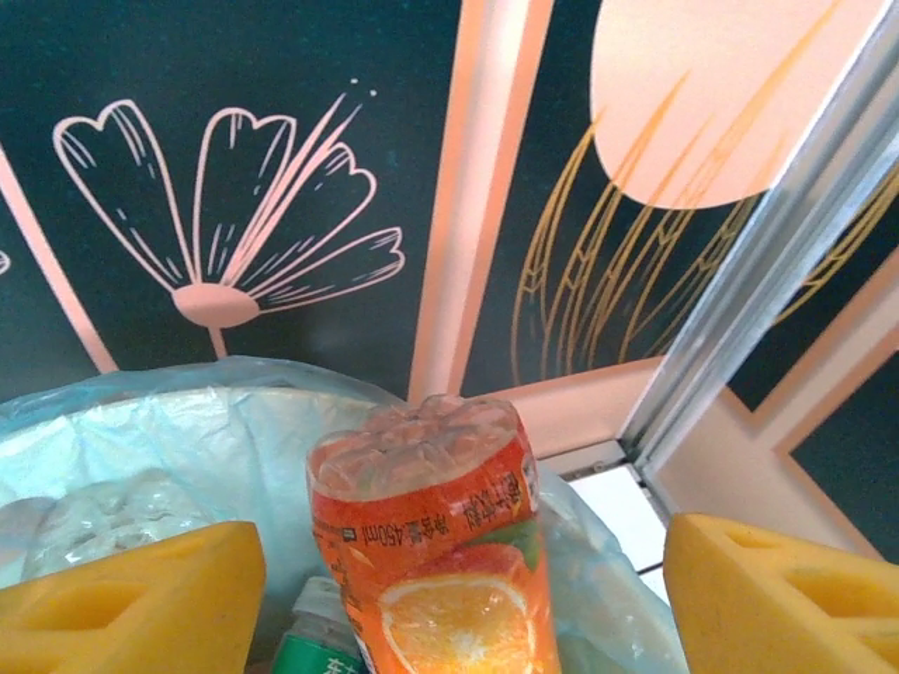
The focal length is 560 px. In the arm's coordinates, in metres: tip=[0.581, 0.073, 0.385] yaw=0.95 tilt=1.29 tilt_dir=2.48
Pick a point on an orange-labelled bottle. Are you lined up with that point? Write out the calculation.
Orange-labelled bottle: at (422, 492)
Spot straight below the gripper: (429, 661)
Gap right in the image ≈ -0.005 m
Gap up in the image ≈ 0.026 m
Image right, in the arm's axes = (cos(yaw), sin(yaw)) = (cos(0.95), sin(0.95)) = (0.582, 0.813)
Image up, in the arm's axes = (-sin(yaw), cos(yaw)) = (-0.813, 0.582)
Move = gap right · image right + gap up · image up = -0.005 · (0.582, 0.813) + 0.026 · (-0.813, 0.582) = (-0.024, 0.011) m
Target = tip + move = (0.581, 0.073) + (-0.024, 0.011) = (0.557, 0.084) m
Distance to move = √((-0.024)² + 0.011²) = 0.026 m
Lined up (within 0.02 m)? 0.026 ≥ 0.02, so no
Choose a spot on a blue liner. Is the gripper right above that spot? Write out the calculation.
Blue liner: at (169, 421)
Spot straight below the gripper: (429, 661)
Gap right in the image ≈ -0.090 m
Gap up in the image ≈ 0.077 m
Image right, in the arm's axes = (cos(yaw), sin(yaw)) = (cos(0.95), sin(0.95)) = (0.582, 0.813)
Image up, in the arm's axes = (-sin(yaw), cos(yaw)) = (-0.813, 0.582)
Move = gap right · image right + gap up · image up = -0.090 · (0.582, 0.813) + 0.077 · (-0.813, 0.582) = (-0.115, -0.028) m
Target = tip + move = (0.581, 0.073) + (-0.115, -0.028) = (0.466, 0.045) m
Distance to move = √((-0.115)² + (-0.028)²) = 0.118 m
Lined up (within 0.02 m)? 0.118 ≥ 0.02, so no
